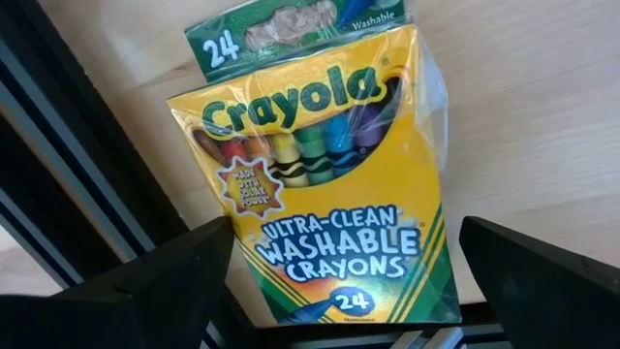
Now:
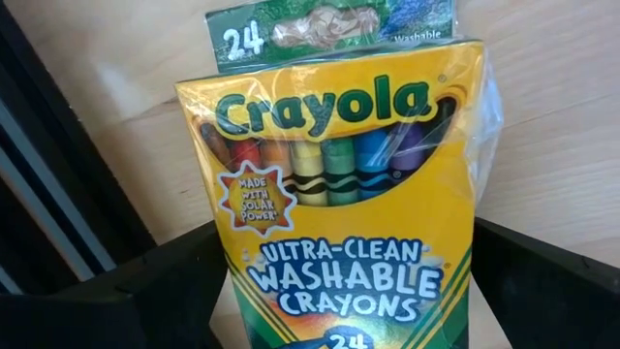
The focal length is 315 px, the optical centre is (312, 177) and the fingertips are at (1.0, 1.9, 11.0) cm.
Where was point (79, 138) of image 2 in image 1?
[99, 105]
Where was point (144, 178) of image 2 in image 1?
[159, 143]
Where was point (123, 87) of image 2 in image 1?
[135, 55]
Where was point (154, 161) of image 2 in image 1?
[167, 128]
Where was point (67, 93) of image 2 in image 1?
[81, 59]
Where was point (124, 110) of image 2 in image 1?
[137, 76]
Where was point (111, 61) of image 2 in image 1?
[122, 30]
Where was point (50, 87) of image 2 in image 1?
[67, 55]
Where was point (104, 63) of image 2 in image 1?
[115, 32]
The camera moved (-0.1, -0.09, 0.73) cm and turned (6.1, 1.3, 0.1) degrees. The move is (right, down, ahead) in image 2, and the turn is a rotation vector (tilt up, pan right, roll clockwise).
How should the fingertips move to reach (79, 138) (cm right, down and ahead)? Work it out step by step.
In image 1: (99, 105)
Lens distortion: small, but the parallax is too slight for a reliable depth
Depth by eye ≈ 12.2 cm
Right of the camera ≈ -9.2 cm
Down from the camera ≈ -1.6 cm
Offset = (right, down, depth) - fingertips = (-9.2, -1.6, 12.2) - (1.0, 1.9, 11.0) = (-10.2, -3.5, 1.2) cm
Is that point where the fingertips would close? no
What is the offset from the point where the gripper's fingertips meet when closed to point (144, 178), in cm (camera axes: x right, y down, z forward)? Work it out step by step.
In image 1: (159, 143)
Lens distortion: small
Without the rotation = (159, 143) rotated by (-6.1, -1.3, -0.1) degrees = (151, 177)
Parallax in x = 151 - 144 = 7 px, too small to triangulate
Depth by eye ≈ 13.2 cm
Right of the camera = (x - centre x) · depth / focal length = (144 - 312) · 13.2 / 315 = -7.0 cm
Down from the camera = (y - centre y) · depth / focal length = (178 - 177) · 13.2 / 315 = 0.0 cm
Offset = (right, down, depth) - fingertips = (-7.0, 0.0, 13.2) - (1.0, 1.9, 11.0) = (-8.0, -1.9, 2.2) cm
Is that point where the fingertips would close? no
